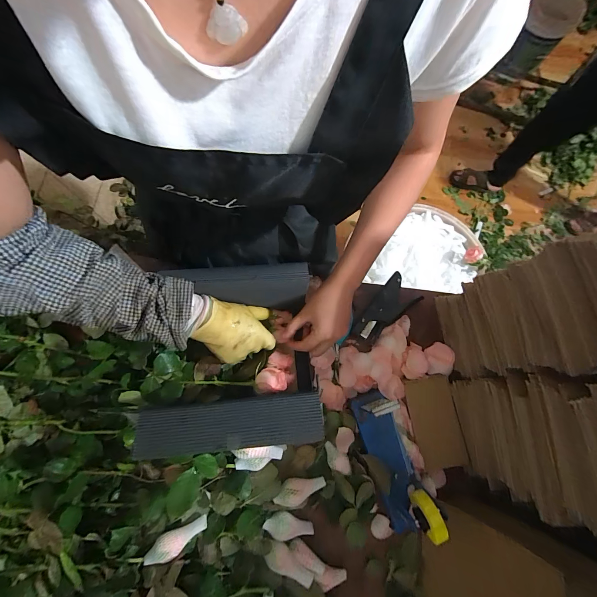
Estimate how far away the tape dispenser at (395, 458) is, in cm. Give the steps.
Edge pixels: (373, 389), (436, 545)
Actual span ~ 24.8 cm
Apparent span = sqrt((436 - 373)**2 + (545 - 389)**2) = 168 px
Focal length ~ 290 px
Distance from the camera = focal length * actual span / apparent span = 290 * 24.8 / 168 = 42.8 cm
